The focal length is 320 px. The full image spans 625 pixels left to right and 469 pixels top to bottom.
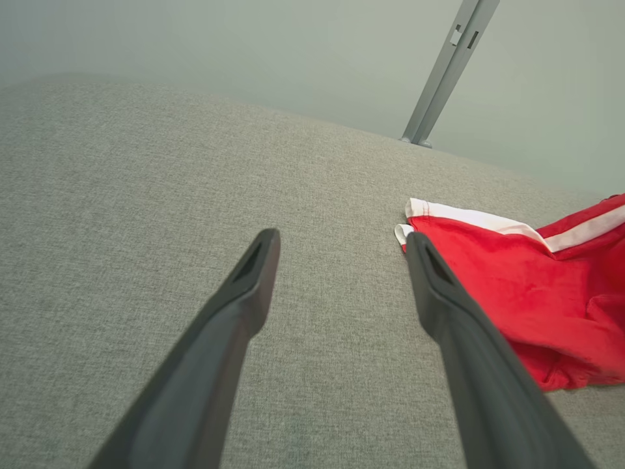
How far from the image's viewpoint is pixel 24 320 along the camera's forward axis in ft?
0.544

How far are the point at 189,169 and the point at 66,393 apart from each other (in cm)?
17.2

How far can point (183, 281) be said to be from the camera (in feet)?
0.648

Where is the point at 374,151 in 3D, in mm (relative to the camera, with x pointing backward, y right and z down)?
(-367, 74, -98)

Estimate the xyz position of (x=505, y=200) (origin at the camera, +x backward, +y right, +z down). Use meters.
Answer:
(-0.357, 0.228, -0.040)

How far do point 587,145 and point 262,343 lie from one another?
87.2 centimetres

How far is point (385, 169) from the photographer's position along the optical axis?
0.341 meters

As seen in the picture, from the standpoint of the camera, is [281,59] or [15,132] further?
[281,59]

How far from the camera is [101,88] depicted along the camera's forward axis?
32.9 cm

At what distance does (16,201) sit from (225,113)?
0.660 feet

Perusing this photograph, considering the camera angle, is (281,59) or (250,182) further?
(281,59)

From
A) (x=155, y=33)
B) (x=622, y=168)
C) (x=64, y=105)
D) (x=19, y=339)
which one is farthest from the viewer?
(x=622, y=168)

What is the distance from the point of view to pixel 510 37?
1.811 feet

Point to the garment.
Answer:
(554, 294)

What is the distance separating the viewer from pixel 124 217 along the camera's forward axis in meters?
0.219

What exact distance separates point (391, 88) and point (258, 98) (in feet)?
0.921

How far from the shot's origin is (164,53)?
55.7 cm

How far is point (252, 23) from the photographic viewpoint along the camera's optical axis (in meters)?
0.538
